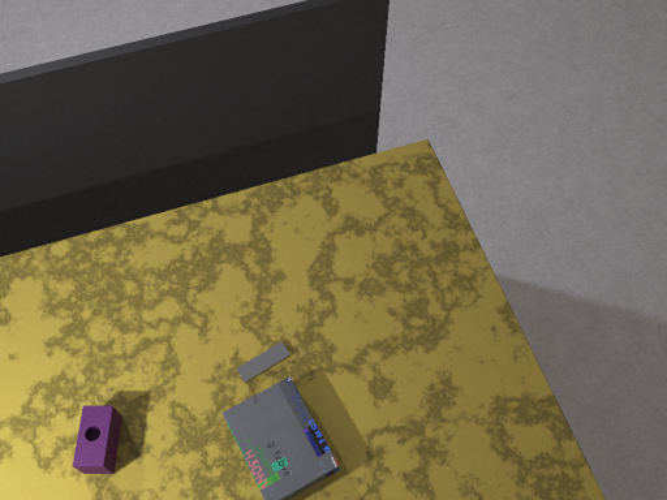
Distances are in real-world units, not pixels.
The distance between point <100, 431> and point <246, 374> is 19.9 centimetres.
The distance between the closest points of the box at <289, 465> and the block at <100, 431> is 13.7 centimetres.
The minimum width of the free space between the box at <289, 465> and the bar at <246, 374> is 3.0 centimetres.
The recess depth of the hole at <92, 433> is 1.9 centimetres.
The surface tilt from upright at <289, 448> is 90 deg.
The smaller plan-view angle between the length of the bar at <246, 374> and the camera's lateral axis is 33 deg.
